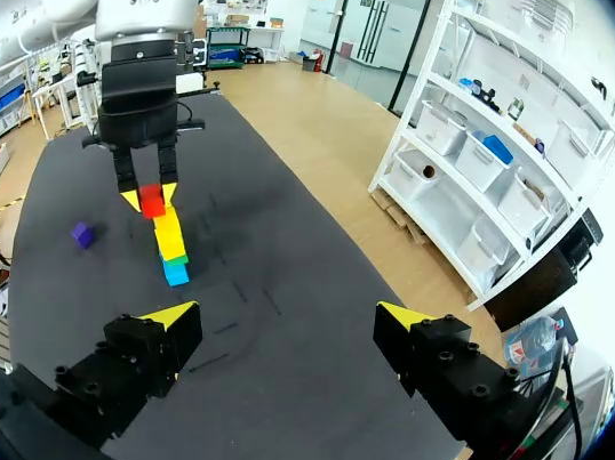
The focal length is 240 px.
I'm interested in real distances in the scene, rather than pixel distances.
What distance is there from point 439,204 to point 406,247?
42.8 centimetres

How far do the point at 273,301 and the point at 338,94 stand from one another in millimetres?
3184

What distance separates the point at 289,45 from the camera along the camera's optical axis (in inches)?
120.99

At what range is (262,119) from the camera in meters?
2.01

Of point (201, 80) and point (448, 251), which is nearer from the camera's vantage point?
point (448, 251)

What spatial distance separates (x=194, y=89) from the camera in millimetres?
1811

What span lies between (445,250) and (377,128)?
5.486 ft

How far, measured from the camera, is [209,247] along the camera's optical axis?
1.178ft

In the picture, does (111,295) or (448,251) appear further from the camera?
(448,251)

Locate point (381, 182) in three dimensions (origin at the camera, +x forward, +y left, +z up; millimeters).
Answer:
(1599, -512, 329)

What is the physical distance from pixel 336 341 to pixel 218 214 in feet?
0.93

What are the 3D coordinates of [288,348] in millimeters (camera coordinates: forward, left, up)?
(292, 23, -157)

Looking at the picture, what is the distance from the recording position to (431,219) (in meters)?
1.42

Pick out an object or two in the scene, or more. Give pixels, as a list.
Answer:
- purple cube (82, 234)

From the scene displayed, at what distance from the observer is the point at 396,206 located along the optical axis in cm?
158.8

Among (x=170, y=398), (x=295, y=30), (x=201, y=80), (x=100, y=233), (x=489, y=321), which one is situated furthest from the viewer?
(x=295, y=30)

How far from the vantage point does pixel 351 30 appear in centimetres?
253.9

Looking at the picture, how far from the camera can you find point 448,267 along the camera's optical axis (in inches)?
55.57
